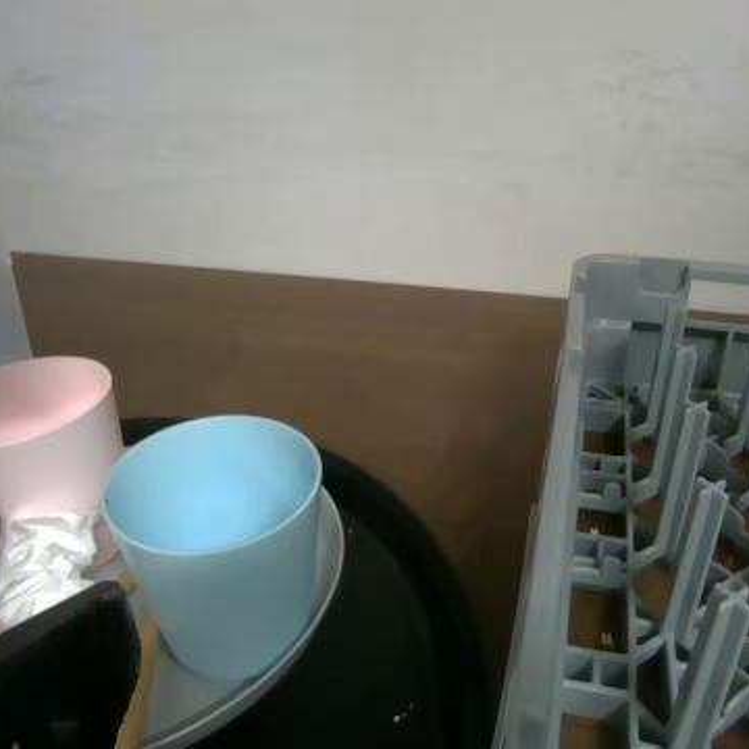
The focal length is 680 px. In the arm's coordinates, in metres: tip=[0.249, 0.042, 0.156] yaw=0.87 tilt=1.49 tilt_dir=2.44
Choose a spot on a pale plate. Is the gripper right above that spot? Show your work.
Pale plate: pixel (198, 704)
Going straight down, the gripper lands: below the picture
Error right in the picture ≈ -0.094 m
Error up in the picture ≈ 0.093 m
Picture right, in the arm's axes = (cos(yaw), sin(yaw)) = (cos(0.87), sin(0.87)) = (0.645, 0.764)
Picture up, in the arm's axes = (-sin(yaw), cos(yaw)) = (-0.764, 0.645)
Move = error right × picture right + error up × picture up = -0.094 × (0.645, 0.764) + 0.093 × (-0.764, 0.645) = (-0.132, -0.012) m
Target = tip + move = (0.249, 0.042) + (-0.132, -0.012) = (0.117, 0.030) m
Length of the move = √((-0.132)² + (-0.012)²) = 0.133 m
Lined up (within 0.02 m)? 0.133 ≥ 0.02, so no
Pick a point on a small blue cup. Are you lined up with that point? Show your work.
Small blue cup: pixel (213, 492)
Going straight down, the gripper lands: below the picture
Error right in the picture ≈ -0.098 m
Error up in the picture ≈ 0.152 m
Picture right, in the arm's axes = (cos(yaw), sin(yaw)) = (cos(0.87), sin(0.87)) = (0.645, 0.764)
Picture up, in the arm's axes = (-sin(yaw), cos(yaw)) = (-0.764, 0.645)
Move = error right × picture right + error up × picture up = -0.098 × (0.645, 0.764) + 0.152 × (-0.764, 0.645) = (-0.179, 0.023) m
Target = tip + move = (0.249, 0.042) + (-0.179, 0.023) = (0.070, 0.065) m
Length of the move = √((-0.179)² + 0.023²) = 0.180 m
Lined up (within 0.02 m)? 0.180 ≥ 0.02, so no
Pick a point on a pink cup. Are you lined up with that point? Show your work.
Pink cup: pixel (40, 456)
Going straight down, the gripper lands: below the picture
Error right in the picture ≈ -0.163 m
Error up in the picture ≈ 0.150 m
Picture right, in the arm's axes = (cos(yaw), sin(yaw)) = (cos(0.87), sin(0.87)) = (0.645, 0.764)
Picture up, in the arm's axes = (-sin(yaw), cos(yaw)) = (-0.764, 0.645)
Move = error right × picture right + error up × picture up = -0.163 × (0.645, 0.764) + 0.150 × (-0.764, 0.645) = (-0.220, -0.028) m
Target = tip + move = (0.249, 0.042) + (-0.220, -0.028) = (0.029, 0.014) m
Length of the move = √((-0.220)² + (-0.028)²) = 0.222 m
Lined up (within 0.02 m)? 0.222 ≥ 0.02, so no
